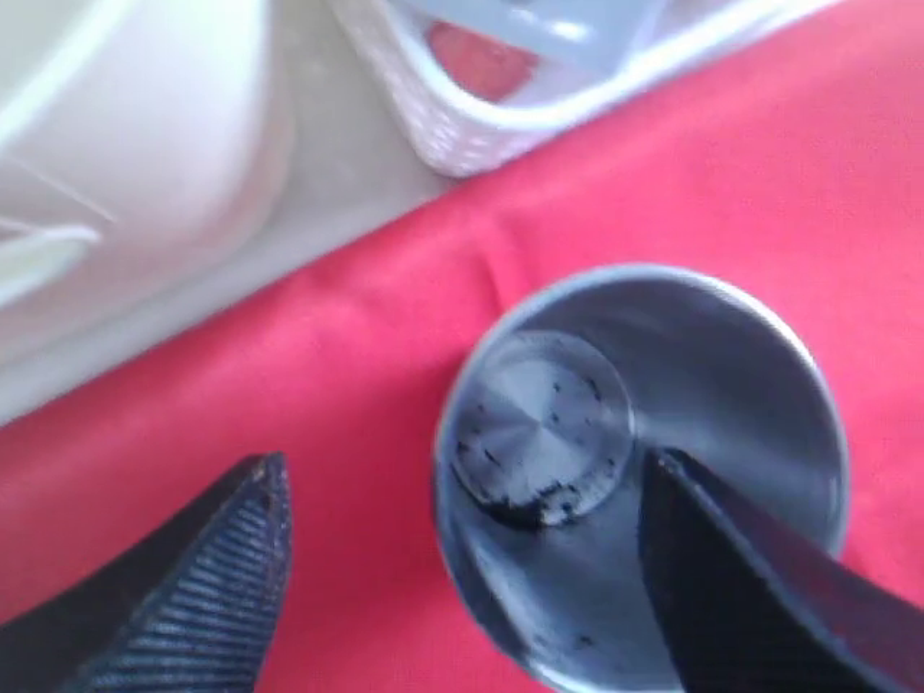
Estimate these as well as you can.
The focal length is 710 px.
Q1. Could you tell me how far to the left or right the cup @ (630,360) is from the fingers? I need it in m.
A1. It's 0.043 meters right.

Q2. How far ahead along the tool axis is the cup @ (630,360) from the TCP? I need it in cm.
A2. 6.9 centimeters more.

